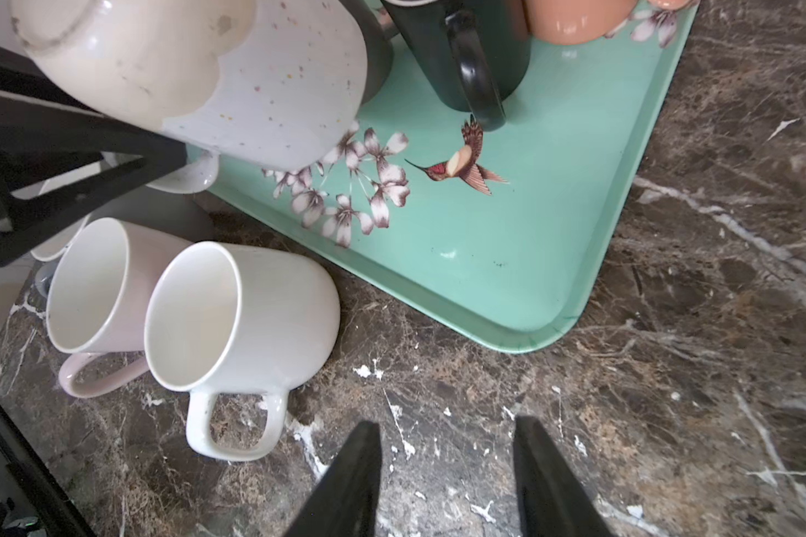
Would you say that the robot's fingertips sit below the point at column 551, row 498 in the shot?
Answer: no
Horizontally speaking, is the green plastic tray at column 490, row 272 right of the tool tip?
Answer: yes
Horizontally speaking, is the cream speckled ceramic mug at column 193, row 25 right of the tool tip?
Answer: no
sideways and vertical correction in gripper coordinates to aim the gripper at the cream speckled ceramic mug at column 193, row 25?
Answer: left by 79mm; up by 88mm
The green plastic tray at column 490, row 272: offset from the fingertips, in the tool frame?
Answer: right by 31mm; down by 48mm; forward by 144mm
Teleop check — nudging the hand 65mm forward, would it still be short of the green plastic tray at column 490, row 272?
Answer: yes
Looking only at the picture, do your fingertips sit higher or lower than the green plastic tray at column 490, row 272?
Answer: lower
